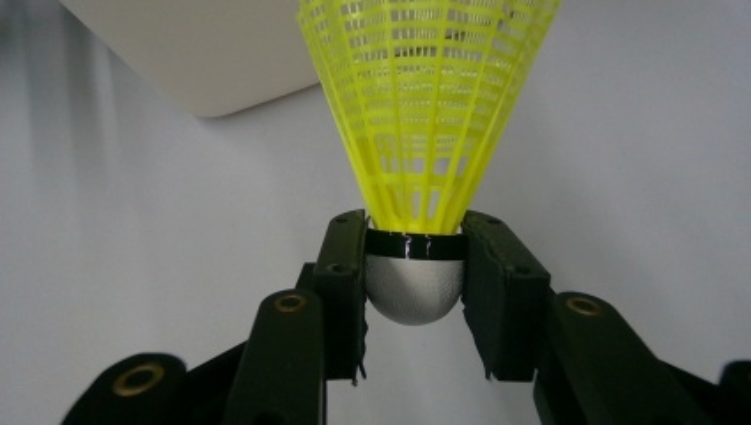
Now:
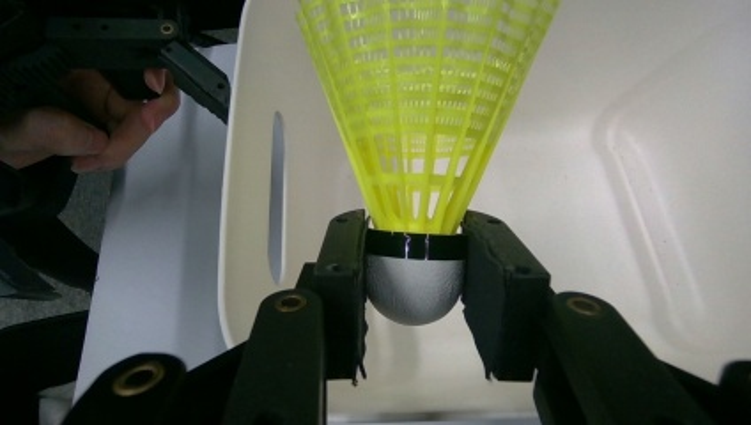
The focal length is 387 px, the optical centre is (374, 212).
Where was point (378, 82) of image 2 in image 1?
moved
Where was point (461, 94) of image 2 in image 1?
moved
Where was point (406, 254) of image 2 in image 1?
moved
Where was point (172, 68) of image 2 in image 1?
moved
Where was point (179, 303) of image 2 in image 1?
[31, 125]
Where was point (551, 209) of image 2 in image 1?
out of view
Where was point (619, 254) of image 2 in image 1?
out of view
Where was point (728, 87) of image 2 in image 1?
out of view
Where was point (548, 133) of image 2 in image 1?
out of view
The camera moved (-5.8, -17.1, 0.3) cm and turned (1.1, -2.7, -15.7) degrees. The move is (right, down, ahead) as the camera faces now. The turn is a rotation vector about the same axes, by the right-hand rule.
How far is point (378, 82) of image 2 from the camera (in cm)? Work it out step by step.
In image 1: it moved, so can't triangulate
Depth by eye ≈ 6.8 cm
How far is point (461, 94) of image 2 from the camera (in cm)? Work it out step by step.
In image 1: it moved, so can't triangulate
Depth by eye ≈ 6.9 cm
